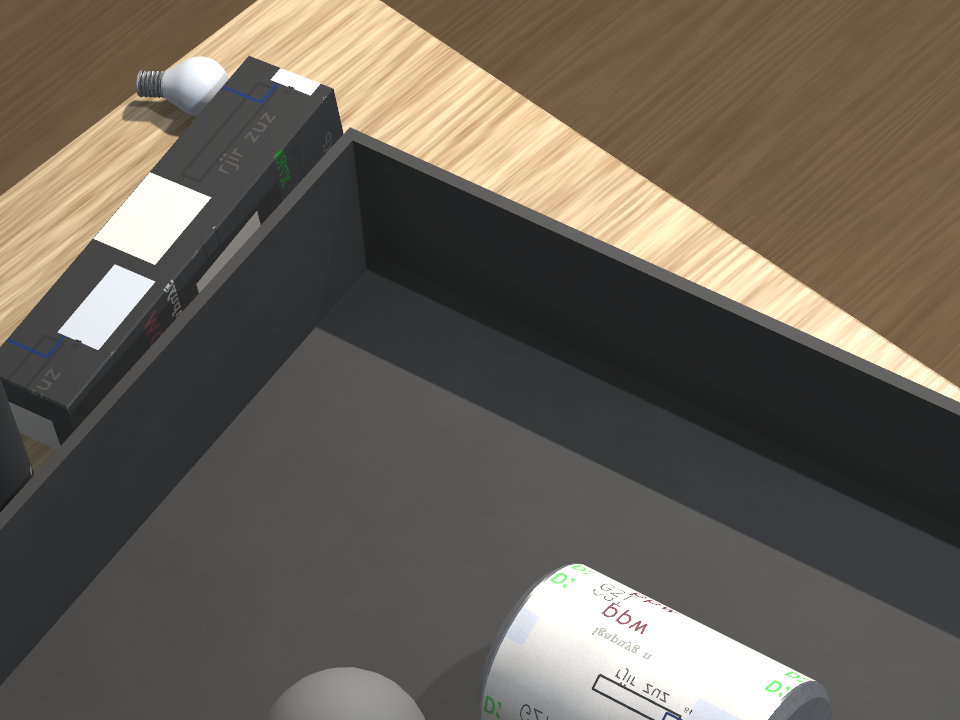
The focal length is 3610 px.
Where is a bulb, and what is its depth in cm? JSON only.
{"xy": [184, 83], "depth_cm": 155.4}
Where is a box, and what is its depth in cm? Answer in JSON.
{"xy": [165, 245], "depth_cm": 147.8}
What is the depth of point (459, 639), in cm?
137.9
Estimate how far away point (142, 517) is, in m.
1.430
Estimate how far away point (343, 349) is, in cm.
147.6
